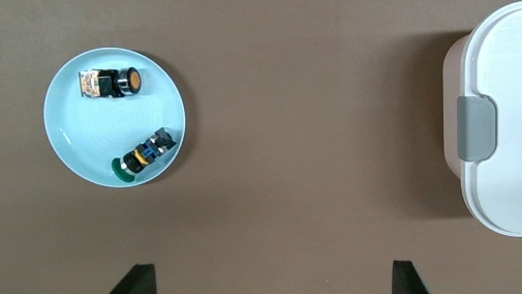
Would it be wrong to say the orange switch is in the right half of the picture?
yes

A puck slides from the orange switch horizontally toward the right border of the image. Will it go over the image's central vertical line?
yes

